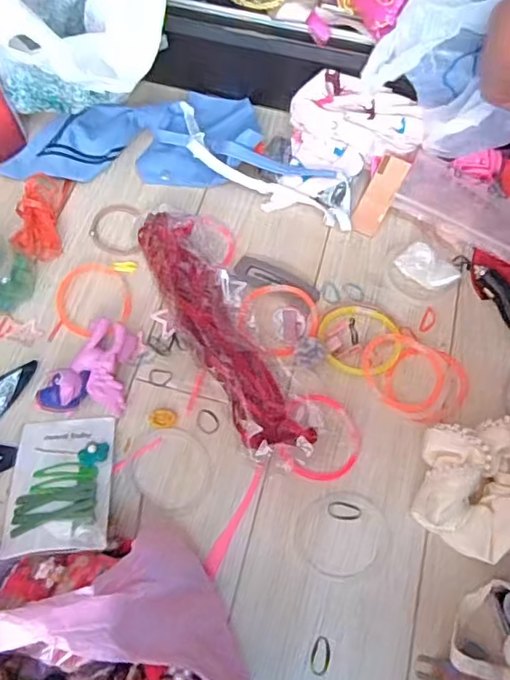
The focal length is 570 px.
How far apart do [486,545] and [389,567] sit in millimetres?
72

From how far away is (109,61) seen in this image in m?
0.420

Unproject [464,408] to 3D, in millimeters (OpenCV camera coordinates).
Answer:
(175, 57, 483)

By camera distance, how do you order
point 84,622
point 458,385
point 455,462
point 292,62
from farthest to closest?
1. point 292,62
2. point 458,385
3. point 455,462
4. point 84,622

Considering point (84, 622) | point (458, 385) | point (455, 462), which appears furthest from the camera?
point (458, 385)

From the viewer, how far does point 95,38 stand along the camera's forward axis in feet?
1.406

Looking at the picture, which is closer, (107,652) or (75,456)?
(107,652)

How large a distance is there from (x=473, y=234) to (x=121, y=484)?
1.242 feet

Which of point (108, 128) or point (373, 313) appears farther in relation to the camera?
point (108, 128)

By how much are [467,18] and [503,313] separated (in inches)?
10.04

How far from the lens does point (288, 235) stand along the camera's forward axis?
0.553 m

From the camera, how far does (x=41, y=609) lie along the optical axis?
0.853 ft

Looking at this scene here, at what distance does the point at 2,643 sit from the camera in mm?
251

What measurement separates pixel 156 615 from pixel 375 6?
0.526m

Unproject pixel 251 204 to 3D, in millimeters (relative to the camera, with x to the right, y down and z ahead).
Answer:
(-3, -136, 563)

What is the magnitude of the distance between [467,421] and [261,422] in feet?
0.573

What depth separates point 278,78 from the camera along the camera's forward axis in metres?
0.584

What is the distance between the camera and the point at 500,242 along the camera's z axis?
0.520 meters

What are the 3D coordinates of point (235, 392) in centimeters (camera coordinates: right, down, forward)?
(-1.5, 4.0, 44.5)

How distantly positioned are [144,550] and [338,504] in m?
0.172

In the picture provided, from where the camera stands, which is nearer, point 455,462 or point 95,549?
point 95,549

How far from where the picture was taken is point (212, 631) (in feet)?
1.180

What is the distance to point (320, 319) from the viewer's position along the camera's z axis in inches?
20.32
